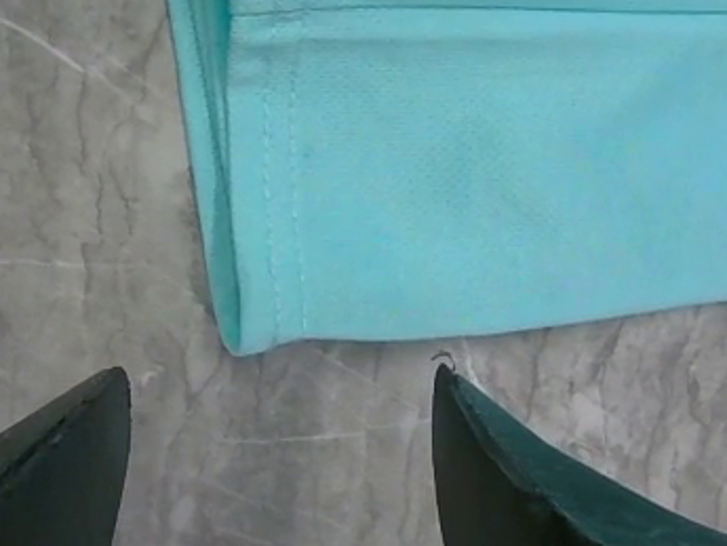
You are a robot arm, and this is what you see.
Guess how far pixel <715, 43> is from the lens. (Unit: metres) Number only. 0.214
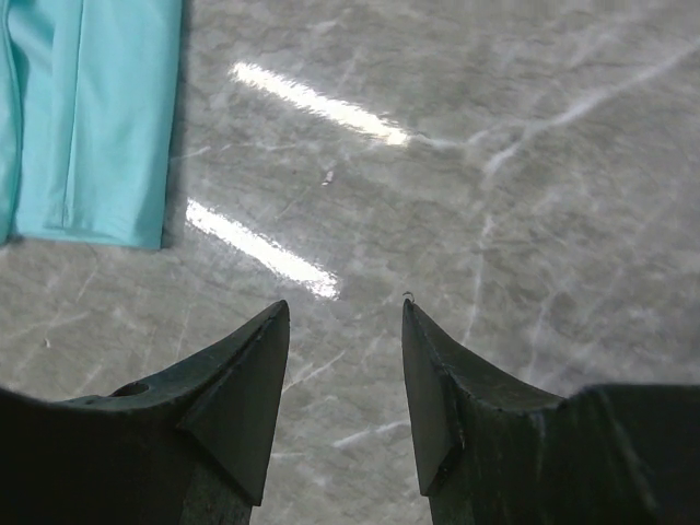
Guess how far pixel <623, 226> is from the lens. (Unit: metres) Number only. 0.198
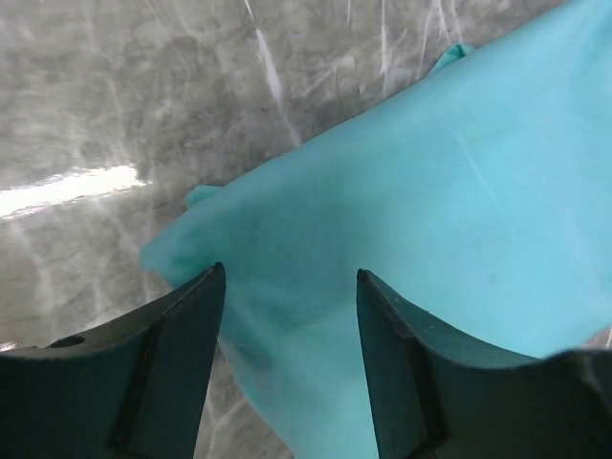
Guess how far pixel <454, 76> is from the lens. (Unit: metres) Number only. 0.168
